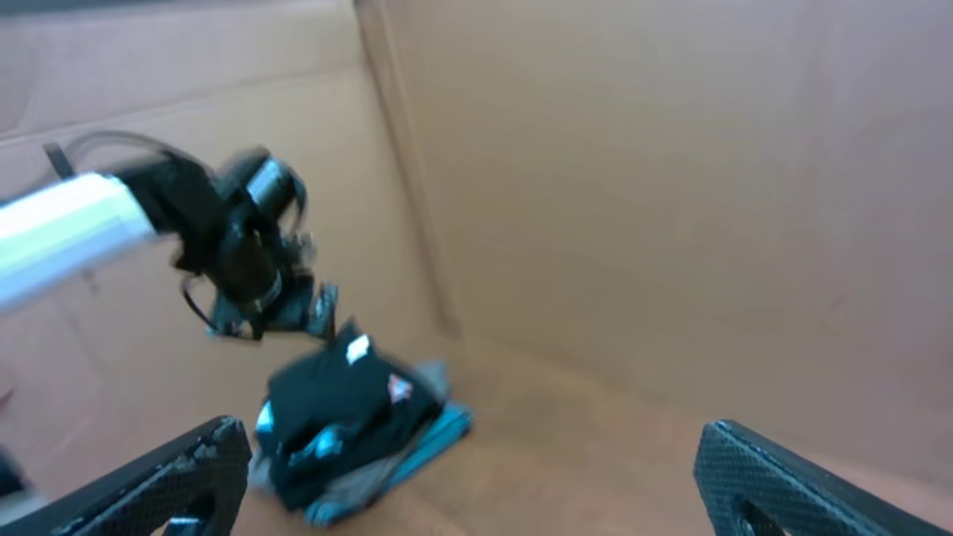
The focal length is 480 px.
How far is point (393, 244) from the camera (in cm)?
113.7
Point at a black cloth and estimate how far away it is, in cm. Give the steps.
Pixel: (332, 392)
Opposite edges: (273, 458), (403, 366)
Apparent span = √((403 - 273)² + (458 - 366)²) = 159 px
True span ≈ 23.4 cm
Depth = focal length × true span / apparent span = 480 × 23.4 / 159 = 70.6 cm
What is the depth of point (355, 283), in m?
1.078
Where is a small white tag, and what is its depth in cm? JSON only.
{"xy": [359, 347], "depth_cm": 82.0}
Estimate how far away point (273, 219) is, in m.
0.479
